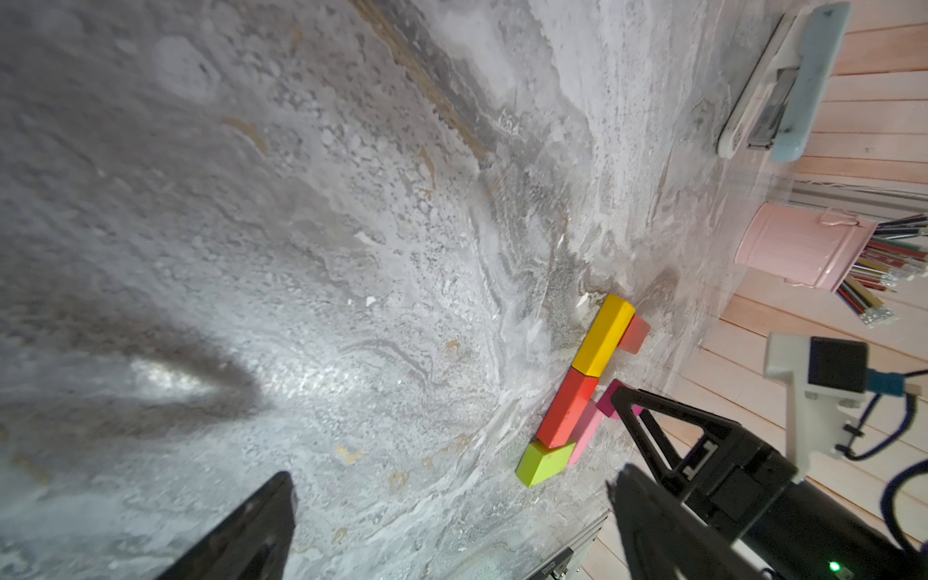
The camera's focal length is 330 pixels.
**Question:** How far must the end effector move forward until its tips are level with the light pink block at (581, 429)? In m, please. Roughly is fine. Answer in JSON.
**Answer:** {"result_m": 0.15}

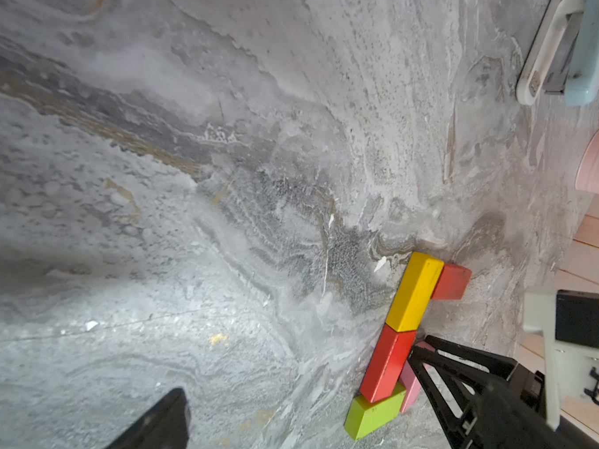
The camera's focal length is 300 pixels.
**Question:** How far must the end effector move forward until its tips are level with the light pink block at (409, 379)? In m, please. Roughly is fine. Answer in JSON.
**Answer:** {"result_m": 0.13}

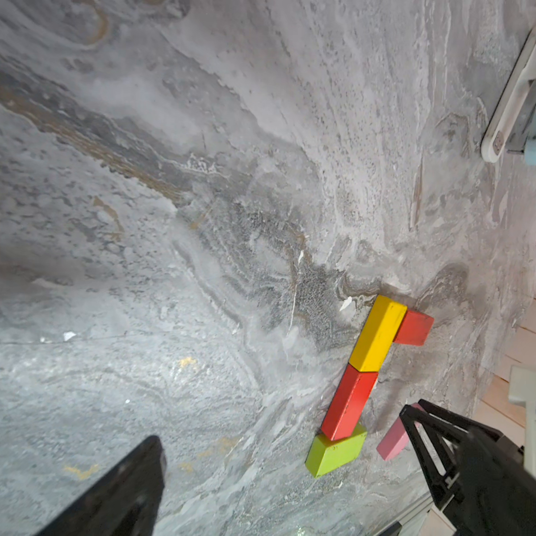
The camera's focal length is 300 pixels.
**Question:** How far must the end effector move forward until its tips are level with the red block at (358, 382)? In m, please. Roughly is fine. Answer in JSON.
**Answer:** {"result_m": 0.12}

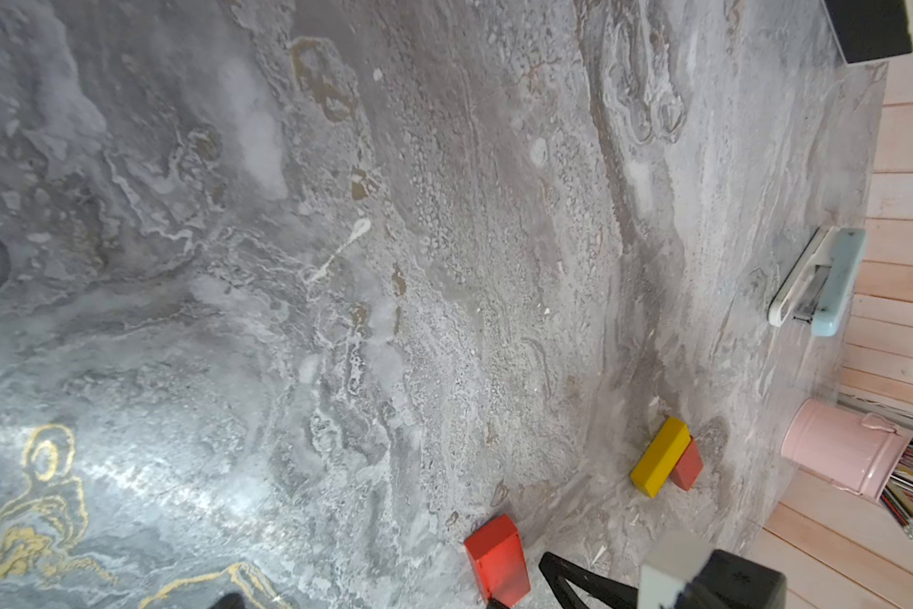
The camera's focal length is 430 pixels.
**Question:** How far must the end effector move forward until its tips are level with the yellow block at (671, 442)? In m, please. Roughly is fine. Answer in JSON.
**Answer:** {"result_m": 0.21}

